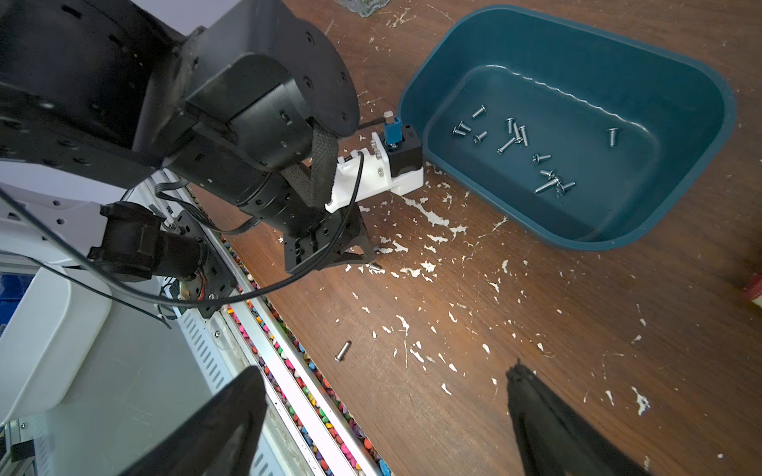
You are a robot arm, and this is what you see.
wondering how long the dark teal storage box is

245 mm

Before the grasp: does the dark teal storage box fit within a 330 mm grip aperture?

yes

